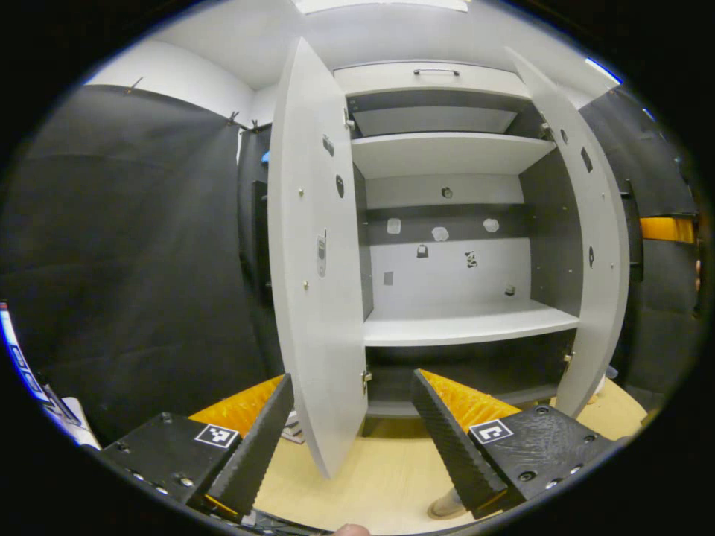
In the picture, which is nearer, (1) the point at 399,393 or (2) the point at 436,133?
(2) the point at 436,133

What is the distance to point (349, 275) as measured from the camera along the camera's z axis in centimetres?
34.7

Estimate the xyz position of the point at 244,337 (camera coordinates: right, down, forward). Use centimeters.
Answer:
(-47.0, 32.8, 87.4)

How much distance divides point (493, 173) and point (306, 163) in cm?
61.9

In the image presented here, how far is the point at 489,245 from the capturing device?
1.996 ft

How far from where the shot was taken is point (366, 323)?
0.516m

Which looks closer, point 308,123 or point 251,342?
point 308,123

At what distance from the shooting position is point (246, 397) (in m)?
0.101

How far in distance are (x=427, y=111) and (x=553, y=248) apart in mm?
513

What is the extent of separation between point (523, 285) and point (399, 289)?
389 millimetres

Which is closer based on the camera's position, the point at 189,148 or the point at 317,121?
the point at 317,121

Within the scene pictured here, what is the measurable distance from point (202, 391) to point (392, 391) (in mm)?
714

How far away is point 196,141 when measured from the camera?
0.663m

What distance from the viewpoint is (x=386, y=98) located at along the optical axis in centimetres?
43.1

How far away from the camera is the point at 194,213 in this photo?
27.71 inches

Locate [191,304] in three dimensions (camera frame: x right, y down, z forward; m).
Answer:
(-0.583, 0.141, 0.679)

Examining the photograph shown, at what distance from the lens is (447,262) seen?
2.085 feet
